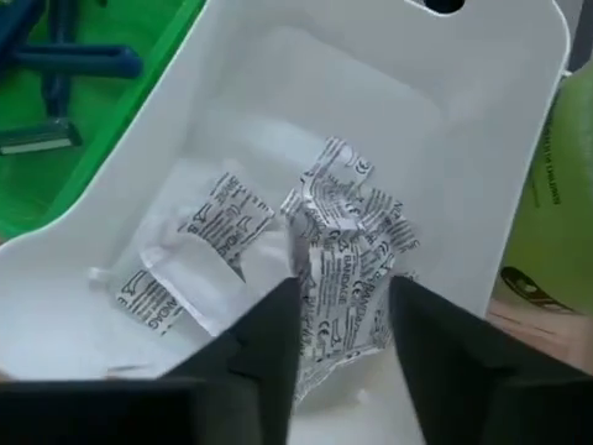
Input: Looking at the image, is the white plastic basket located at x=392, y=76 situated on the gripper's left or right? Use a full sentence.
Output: For alignment with the white plastic basket located at x=392, y=76, the direction of travel is right.
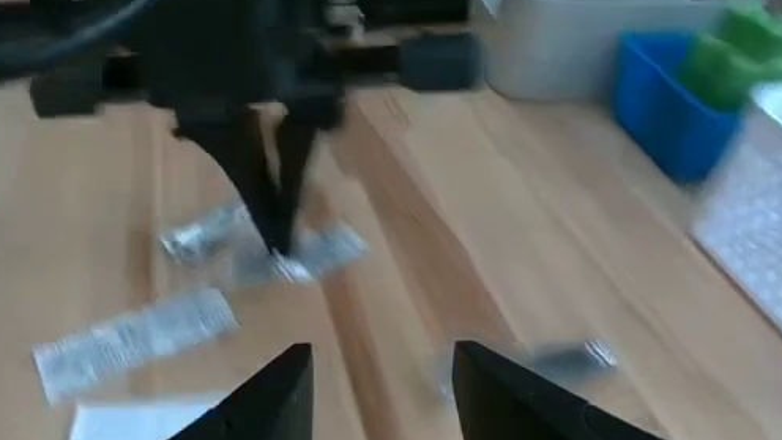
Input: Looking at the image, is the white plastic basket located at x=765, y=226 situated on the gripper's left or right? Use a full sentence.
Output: For alignment with the white plastic basket located at x=765, y=226, the direction of travel is right.
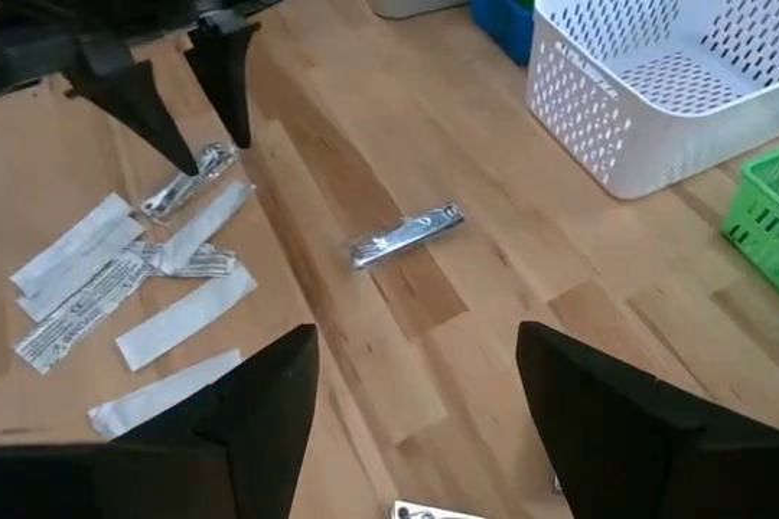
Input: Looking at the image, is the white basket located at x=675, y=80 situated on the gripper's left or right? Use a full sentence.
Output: For alignment with the white basket located at x=675, y=80, the direction of travel is right.
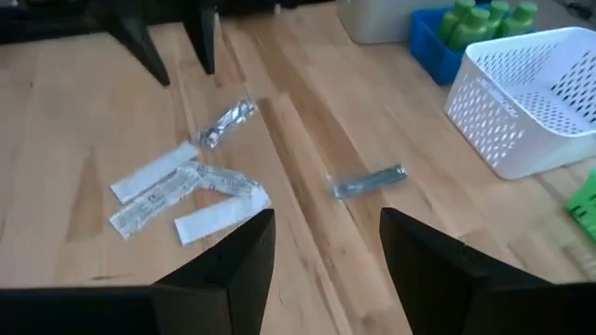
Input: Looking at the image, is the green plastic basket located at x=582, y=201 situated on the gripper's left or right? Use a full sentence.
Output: For alignment with the green plastic basket located at x=582, y=201, the direction of travel is right.
